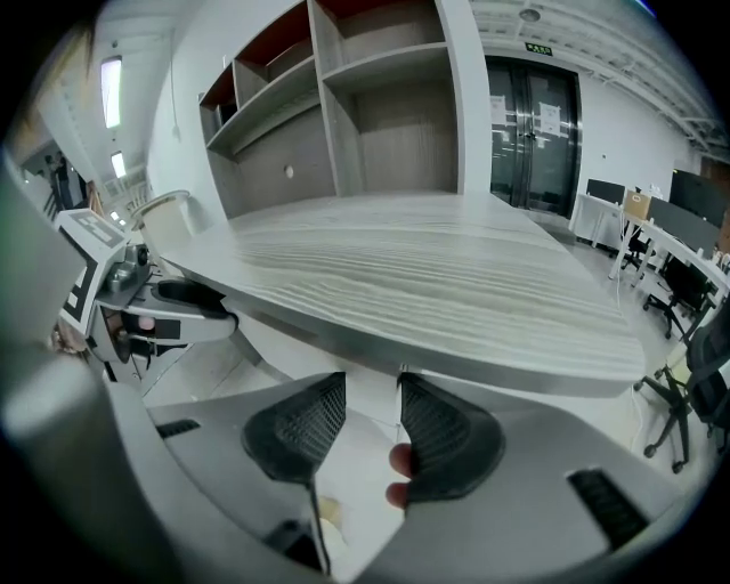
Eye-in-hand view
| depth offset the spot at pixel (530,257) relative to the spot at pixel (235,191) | -500 millimeters. |
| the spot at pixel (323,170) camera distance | 454 millimeters. |
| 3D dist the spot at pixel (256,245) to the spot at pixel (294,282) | 110 millimeters. |
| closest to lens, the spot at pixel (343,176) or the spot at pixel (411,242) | The spot at pixel (411,242). |
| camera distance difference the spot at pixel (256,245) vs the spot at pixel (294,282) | 69 millimeters. |
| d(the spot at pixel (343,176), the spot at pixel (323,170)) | 178 millimeters. |
